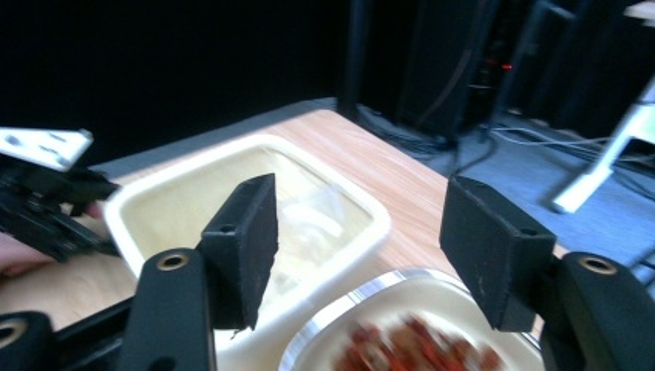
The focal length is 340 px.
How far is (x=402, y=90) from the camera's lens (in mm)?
1572

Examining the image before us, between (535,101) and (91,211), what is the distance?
2.188 meters

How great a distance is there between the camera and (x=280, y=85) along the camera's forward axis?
1.617m

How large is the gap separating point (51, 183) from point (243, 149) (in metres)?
0.176

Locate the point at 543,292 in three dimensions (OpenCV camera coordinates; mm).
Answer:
(45, 22, 69)

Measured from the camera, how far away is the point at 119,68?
3.818 ft

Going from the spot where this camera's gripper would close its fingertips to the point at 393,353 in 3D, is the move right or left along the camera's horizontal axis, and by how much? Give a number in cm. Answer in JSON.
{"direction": "right", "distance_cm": 3.0}

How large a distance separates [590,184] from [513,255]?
1.825 m

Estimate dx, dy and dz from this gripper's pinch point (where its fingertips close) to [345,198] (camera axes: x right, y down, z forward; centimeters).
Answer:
(0.6, 0.4, 15.6)

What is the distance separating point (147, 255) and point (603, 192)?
6.077 feet

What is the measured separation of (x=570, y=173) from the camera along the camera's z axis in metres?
1.600

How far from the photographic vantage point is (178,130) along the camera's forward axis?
1420 mm

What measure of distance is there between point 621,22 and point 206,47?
183.8 cm

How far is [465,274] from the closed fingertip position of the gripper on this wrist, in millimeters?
40

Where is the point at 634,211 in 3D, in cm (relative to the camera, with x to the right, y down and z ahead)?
(129.5, 10.9, 140.6)

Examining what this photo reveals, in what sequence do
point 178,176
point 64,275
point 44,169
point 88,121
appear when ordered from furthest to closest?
1. point 88,121
2. point 64,275
3. point 44,169
4. point 178,176

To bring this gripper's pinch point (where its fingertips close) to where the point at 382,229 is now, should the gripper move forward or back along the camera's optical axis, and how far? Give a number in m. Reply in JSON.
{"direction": "forward", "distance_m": 0.120}

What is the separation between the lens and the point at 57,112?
3.668 ft

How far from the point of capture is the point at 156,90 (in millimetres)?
1279

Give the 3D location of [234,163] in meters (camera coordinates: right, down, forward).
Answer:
(-0.083, -0.020, 0.301)

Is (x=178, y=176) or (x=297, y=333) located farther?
(x=178, y=176)

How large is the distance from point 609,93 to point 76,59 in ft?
7.504

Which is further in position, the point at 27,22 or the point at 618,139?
the point at 618,139

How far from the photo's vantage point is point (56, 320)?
319 mm

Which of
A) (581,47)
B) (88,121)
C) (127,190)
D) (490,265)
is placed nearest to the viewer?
(490,265)

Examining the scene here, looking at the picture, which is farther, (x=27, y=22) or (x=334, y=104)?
(x=334, y=104)

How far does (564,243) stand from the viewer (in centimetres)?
125.3
